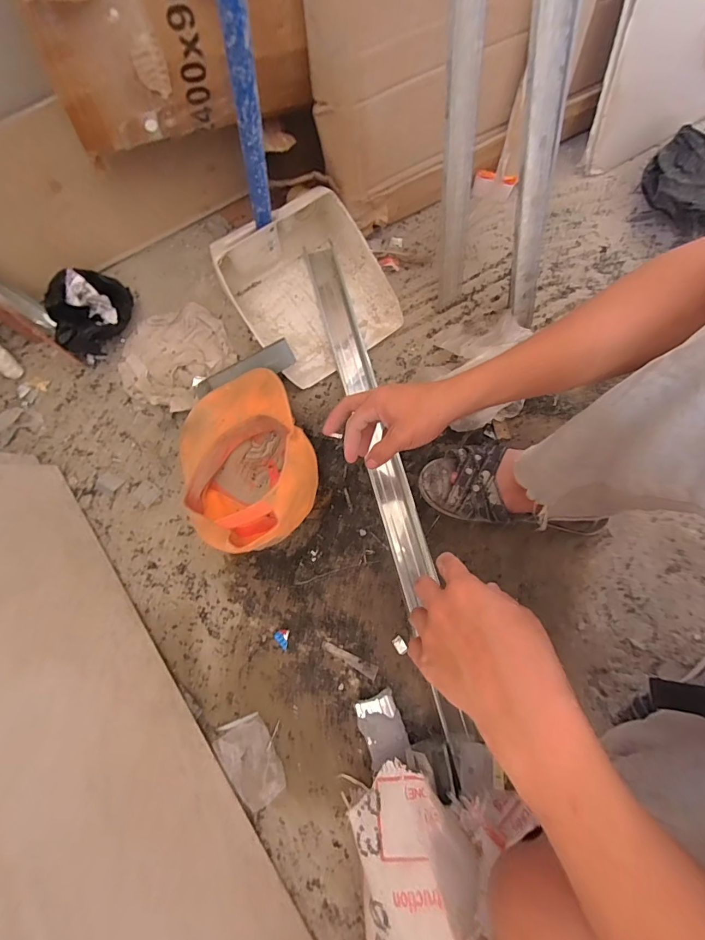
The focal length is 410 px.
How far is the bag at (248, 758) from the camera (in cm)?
51.7
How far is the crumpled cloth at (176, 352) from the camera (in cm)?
63.4
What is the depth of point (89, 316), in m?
0.563
